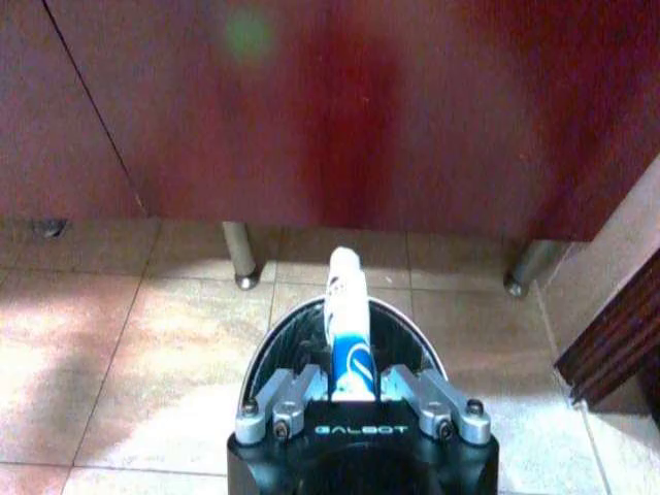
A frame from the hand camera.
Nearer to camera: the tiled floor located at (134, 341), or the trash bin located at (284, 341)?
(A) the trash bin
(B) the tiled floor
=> (A) the trash bin
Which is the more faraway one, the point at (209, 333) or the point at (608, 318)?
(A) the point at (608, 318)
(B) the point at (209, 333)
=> (B) the point at (209, 333)
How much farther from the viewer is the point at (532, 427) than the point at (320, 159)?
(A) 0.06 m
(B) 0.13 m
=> (B) 0.13 m
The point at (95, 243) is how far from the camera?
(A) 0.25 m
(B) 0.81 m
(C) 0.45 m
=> (B) 0.81 m
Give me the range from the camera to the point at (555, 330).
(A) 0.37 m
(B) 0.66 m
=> (B) 0.66 m
